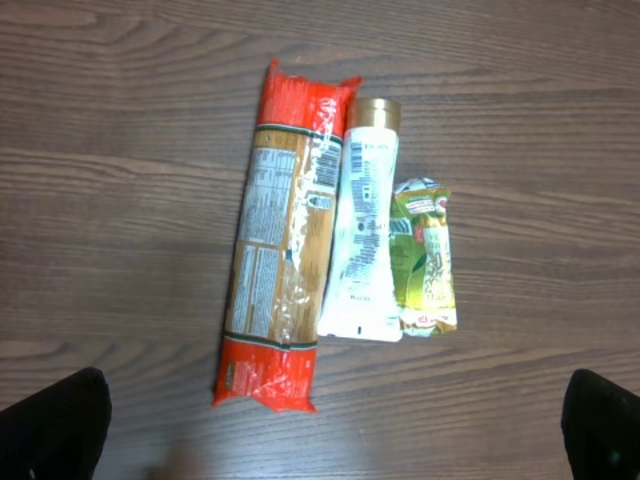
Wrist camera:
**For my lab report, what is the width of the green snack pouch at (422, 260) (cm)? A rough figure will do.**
5 centimetres

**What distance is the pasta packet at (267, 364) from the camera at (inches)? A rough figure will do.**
14 inches

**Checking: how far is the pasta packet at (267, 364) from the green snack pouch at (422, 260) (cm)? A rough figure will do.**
16 centimetres

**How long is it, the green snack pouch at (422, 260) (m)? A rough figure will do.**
0.14 metres

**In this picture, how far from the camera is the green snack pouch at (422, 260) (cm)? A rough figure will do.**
37 centimetres

